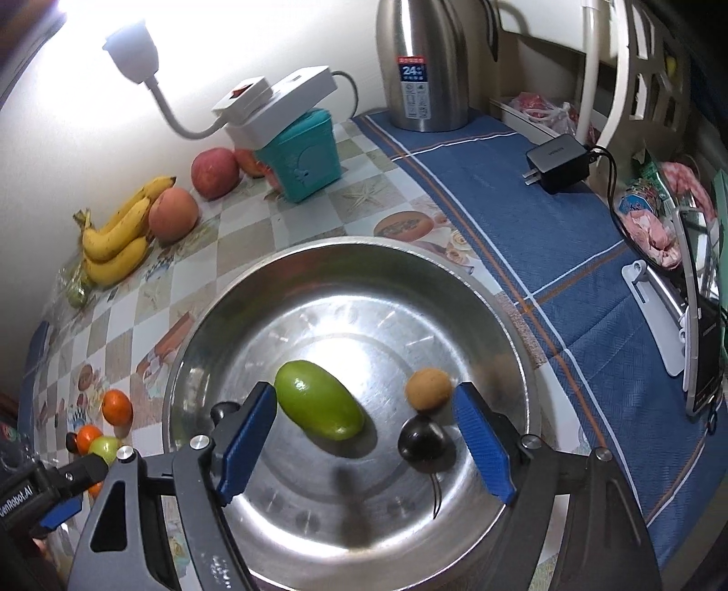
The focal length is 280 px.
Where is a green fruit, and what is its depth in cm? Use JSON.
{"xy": [312, 397], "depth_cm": 14.3}
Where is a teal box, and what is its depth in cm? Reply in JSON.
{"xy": [301, 154], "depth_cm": 23.8}
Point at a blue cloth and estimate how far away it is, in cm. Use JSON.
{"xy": [559, 249], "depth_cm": 19.5}
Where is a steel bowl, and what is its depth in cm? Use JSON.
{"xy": [324, 513], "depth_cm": 13.6}
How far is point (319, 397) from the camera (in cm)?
14.3
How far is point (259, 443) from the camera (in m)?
0.087
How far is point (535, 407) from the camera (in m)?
0.117
